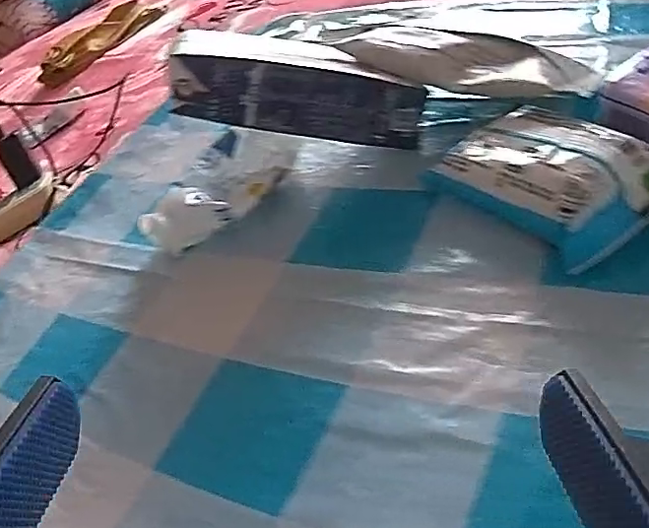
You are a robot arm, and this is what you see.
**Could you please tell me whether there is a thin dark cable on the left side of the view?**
Yes, there is.

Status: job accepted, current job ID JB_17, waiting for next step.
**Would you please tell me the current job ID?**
JB_17

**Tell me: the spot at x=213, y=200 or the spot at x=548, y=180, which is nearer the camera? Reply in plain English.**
The spot at x=548, y=180.

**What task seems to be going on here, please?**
A gripper with its jaws open seems to be getting ready to pick up one of the items on the surface.

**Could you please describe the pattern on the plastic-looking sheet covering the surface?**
It has a checked pattern of large blue and pale squares.

